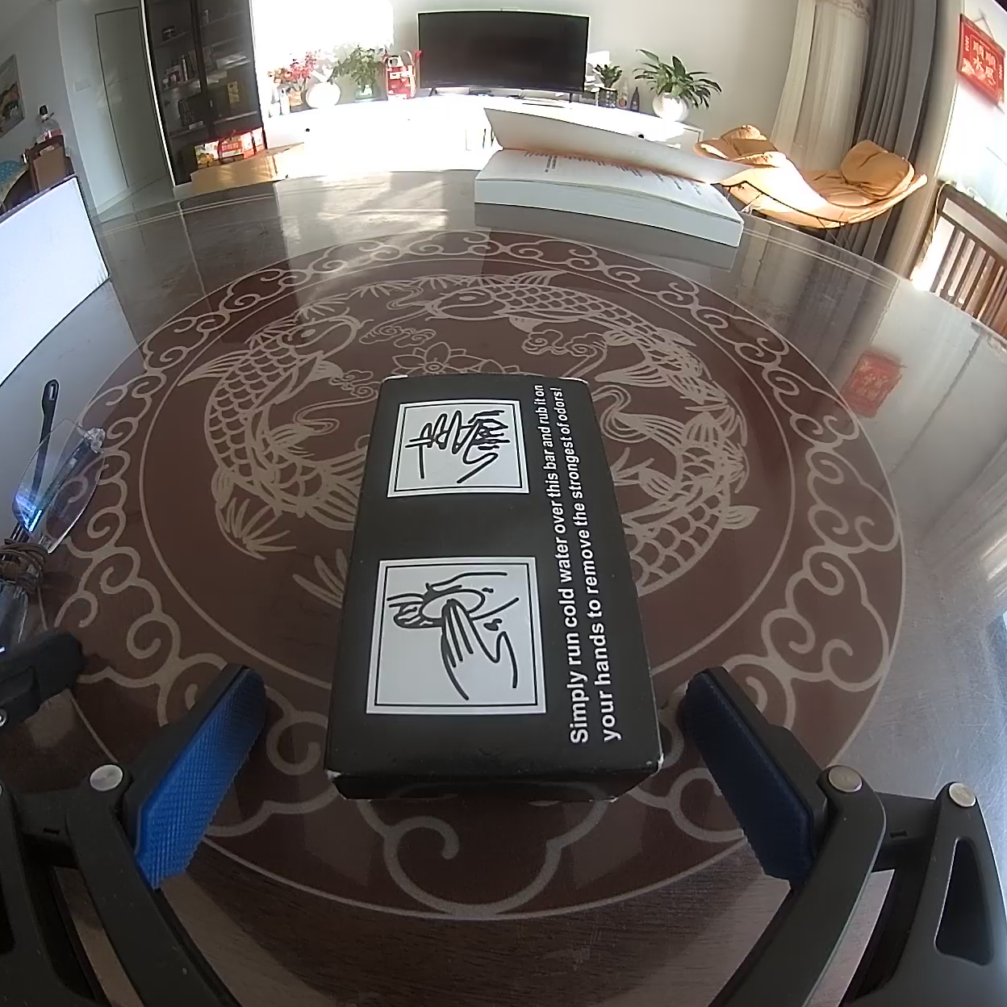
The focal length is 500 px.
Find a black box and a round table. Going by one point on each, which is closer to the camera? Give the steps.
Black box: pixel (497, 588), depth ≈ 9.0 cm
Round table: pixel (828, 588), depth ≈ 12.5 cm
Comparison: 9.0 < 12.5
Closer: black box
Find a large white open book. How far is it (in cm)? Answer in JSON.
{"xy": [606, 189], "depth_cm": 28.6}
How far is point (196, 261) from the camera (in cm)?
27.5
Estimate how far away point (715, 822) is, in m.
0.090
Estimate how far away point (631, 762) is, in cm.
7.1
